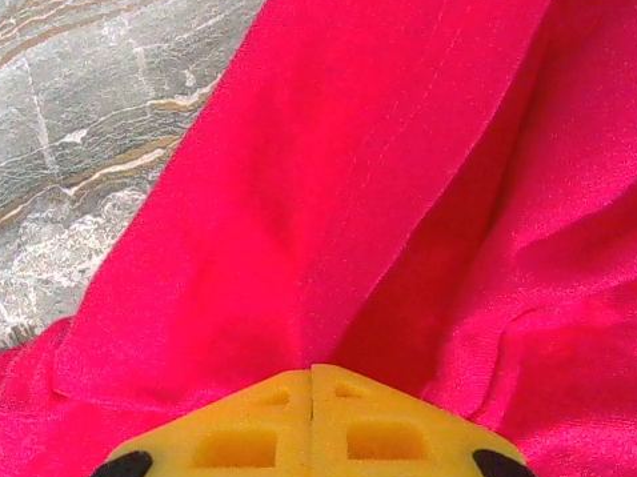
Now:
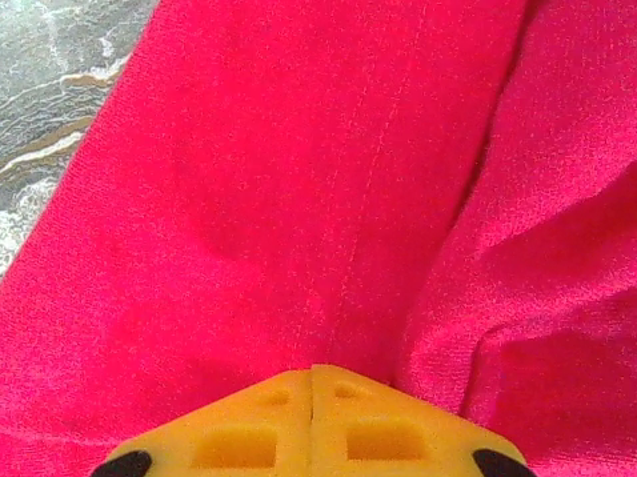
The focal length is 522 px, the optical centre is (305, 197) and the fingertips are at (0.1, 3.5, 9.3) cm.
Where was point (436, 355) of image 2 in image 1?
[471, 337]
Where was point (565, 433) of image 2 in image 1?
[575, 403]
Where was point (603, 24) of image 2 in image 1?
[606, 81]
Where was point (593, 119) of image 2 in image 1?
[601, 151]
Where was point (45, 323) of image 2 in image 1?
[133, 309]
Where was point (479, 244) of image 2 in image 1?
[509, 247]
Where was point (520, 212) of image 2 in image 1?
[543, 222]
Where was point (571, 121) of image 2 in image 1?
[583, 153]
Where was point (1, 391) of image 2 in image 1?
[92, 367]
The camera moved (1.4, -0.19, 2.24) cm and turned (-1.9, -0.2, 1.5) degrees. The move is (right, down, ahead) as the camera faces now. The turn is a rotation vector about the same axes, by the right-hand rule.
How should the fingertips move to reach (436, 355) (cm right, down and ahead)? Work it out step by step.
Same point in image 1: (471, 337)
Lens distortion: small
Corrected for the turn = (471, 337) rotated by (1.9, 0.2, -1.5) degrees = (475, 314)
Shift in y = 314 - 355 = -41 px
Pixels from centre = 314 - 197 = 117 px
Depth = (focal length * move down - pixels from centre * move ahead) / shift = (522 * (-0.19) - 117 * 2.24) / (-41) = (-99.18 - 262.08) / (-41) = -361.26 / (-41) = 8.8 cm
Right of the camera = (x - centre x) * depth / focal length = (436 - 305) * 8.8 / 522 = 2.2 cm
Down from the camera = (y - centre y) * depth / focal length = (355 - 197) * 8.8 / 522 = 2.7 cm
Offset = (right, down, depth) - fingertips = (2.2, 2.7, 8.8) - (0.1, 3.5, 9.3) = (2.1, -0.8, -0.5) cm
Between the fingers? maybe
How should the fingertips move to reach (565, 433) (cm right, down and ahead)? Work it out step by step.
Same point in image 1: (575, 403)
Lens distortion: small
Corrected for the turn = (575, 403) rotated by (1.9, 0.2, -1.5) degrees = (579, 377)
Shift in y = 377 - 433 = -56 px
Pixels from centre = 377 - 197 = 180 px
Depth = (focal length * move down - pixels from centre * move ahead) / shift = (522 * (-0.19) - 180 * 2.24) / (-56) = (-99.18 - 403.2) / (-56) = -502.38 / (-56) = 9.0 cm
Right of the camera = (x - centre x) * depth / focal length = (565 - 305) * 9.0 / 522 = 4.5 cm
Down from the camera = (y - centre y) * depth / focal length = (433 - 197) * 9.0 / 522 = 4.1 cm
Offset = (right, down, depth) - fingertips = (4.5, 4.1, 9.0) - (0.1, 3.5, 9.3) = (4.4, 0.6, -0.3) cm
Between the fingers? maybe
